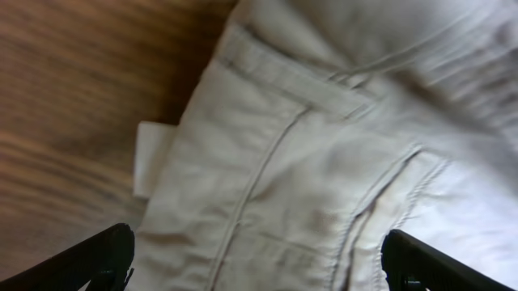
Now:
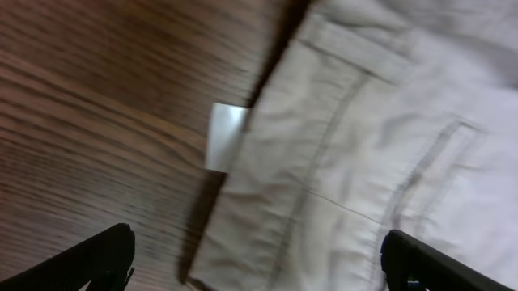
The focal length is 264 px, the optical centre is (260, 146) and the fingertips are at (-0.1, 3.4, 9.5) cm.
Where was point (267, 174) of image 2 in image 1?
[191, 210]
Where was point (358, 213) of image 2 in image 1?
[304, 249]
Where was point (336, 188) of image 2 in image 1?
[277, 221]
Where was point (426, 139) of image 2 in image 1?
[382, 165]
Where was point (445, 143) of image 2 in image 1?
[404, 169]
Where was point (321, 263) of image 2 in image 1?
out of view
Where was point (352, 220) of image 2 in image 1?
[298, 256]
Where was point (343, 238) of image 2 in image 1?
[289, 278]
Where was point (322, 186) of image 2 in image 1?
[259, 220]
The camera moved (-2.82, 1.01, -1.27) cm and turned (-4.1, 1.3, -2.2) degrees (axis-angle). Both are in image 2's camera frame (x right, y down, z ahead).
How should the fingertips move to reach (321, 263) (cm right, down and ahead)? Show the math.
Match in image 1: out of view, so can't triangulate
Depth: about 18.2 cm
Right of the camera: about 4.3 cm
Down from the camera: about 8.2 cm
From the fingertips = (right, down, depth) - fingertips = (4.3, 8.2, 18.2) - (-0.1, 3.4, 9.5) = (4.4, 4.8, 8.7) cm
Would the fingertips close on that exact spot? no
